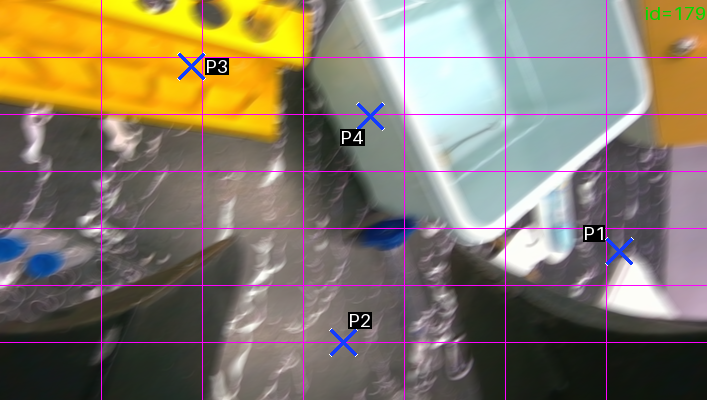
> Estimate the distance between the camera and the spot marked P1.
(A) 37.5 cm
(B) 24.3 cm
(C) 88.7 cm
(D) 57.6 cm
(D) 57.6 cm
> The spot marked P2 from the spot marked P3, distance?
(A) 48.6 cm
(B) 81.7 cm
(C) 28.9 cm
(C) 28.9 cm
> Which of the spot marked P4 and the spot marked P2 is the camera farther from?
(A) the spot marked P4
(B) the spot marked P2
(B) the spot marked P2
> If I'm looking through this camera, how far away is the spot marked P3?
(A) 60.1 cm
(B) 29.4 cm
(B) 29.4 cm
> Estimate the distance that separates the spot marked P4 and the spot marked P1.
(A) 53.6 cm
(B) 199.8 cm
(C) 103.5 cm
(A) 53.6 cm
